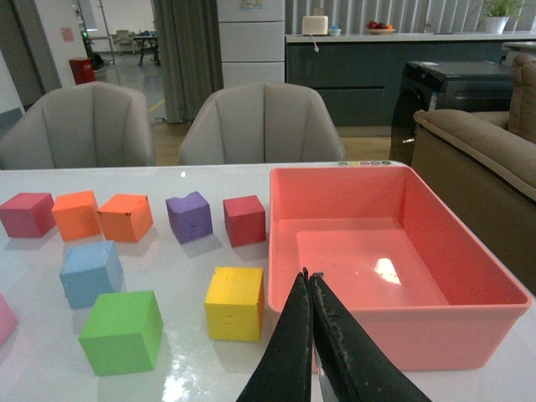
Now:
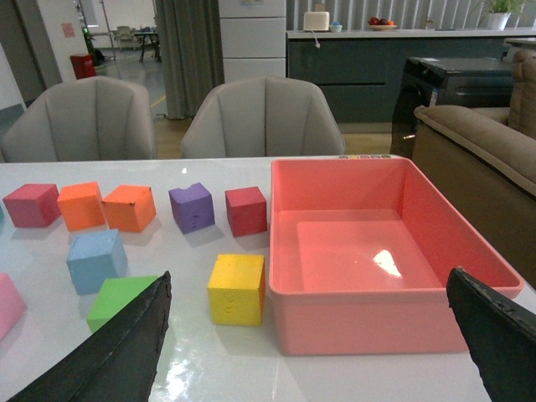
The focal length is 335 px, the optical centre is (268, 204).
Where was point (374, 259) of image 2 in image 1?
[376, 270]
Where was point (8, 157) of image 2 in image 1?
[4, 163]
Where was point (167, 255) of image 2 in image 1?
[163, 267]
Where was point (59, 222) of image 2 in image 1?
[54, 232]
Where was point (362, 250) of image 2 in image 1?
[363, 261]
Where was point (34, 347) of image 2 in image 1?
[25, 365]
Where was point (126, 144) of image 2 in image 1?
[124, 150]
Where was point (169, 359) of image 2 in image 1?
[165, 378]
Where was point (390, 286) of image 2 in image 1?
[393, 299]
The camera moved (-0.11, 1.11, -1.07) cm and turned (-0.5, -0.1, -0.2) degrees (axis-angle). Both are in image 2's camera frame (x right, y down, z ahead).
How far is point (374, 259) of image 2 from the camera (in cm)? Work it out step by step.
Same point in image 1: (376, 270)
Lens distortion: small
Corrected for the turn = (376, 270) rotated by (0.5, 0.1, 0.2) degrees = (376, 267)
Parallax in y = 267 - 259 = 8 px, too small to triangulate
Depth ≈ 51.7 cm
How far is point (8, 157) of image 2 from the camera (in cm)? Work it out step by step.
Same point in image 1: (4, 163)
Lens distortion: small
Corrected for the turn = (4, 163) rotated by (0.5, 0.1, 0.2) degrees = (5, 159)
Parallax in x = 5 - 8 = -3 px, too small to triangulate
Depth ≈ 101.9 cm
